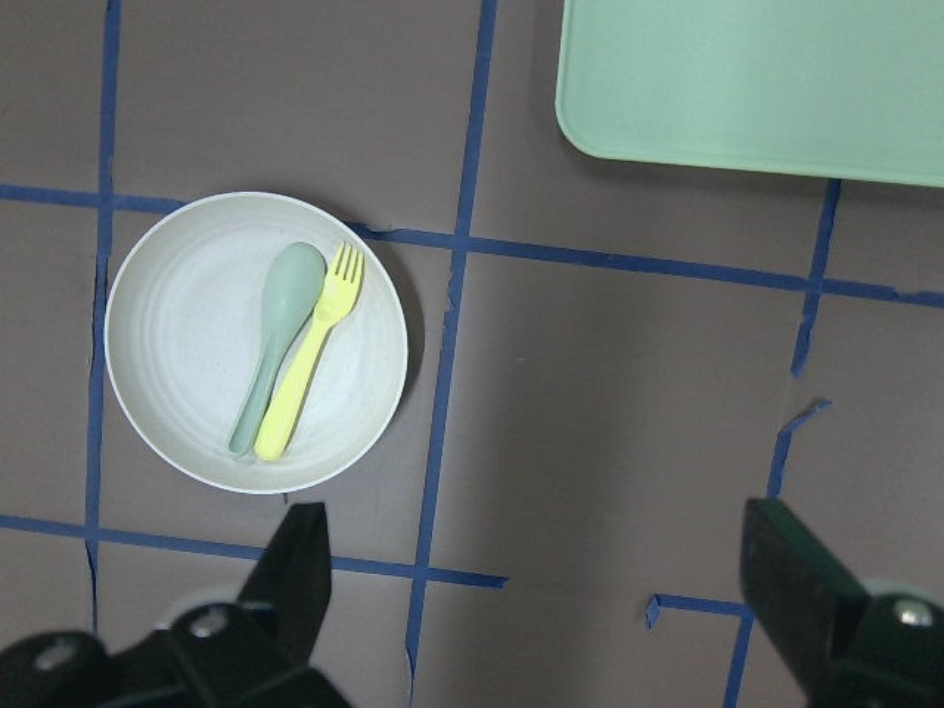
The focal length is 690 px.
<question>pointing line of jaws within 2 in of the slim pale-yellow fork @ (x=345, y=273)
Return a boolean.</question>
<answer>False</answer>
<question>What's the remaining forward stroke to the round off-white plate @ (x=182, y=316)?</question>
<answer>Roughly 12.2 in</answer>
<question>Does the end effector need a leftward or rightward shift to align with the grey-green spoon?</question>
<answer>Left</answer>
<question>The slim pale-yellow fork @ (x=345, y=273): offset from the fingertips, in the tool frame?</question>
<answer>4.3 in to the left, 1.1 in up, 12.1 in forward</answer>
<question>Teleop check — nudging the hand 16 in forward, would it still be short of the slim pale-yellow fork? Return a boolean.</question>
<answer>False</answer>
